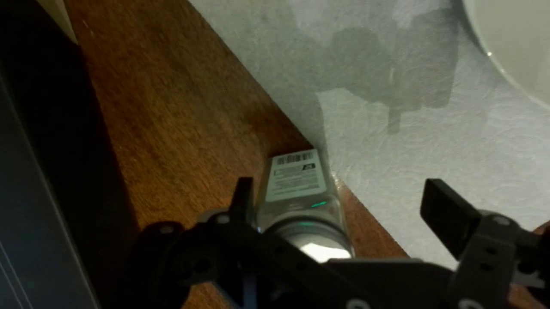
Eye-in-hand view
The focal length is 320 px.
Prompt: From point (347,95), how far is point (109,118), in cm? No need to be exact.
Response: 16 cm

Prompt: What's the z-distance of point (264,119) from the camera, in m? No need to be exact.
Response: 0.21 m

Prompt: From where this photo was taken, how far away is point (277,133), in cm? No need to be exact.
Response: 22 cm

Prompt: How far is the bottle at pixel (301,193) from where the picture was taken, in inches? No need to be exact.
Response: 7 in

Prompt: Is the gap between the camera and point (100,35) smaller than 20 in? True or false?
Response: true

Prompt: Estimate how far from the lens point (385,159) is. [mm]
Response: 218 mm

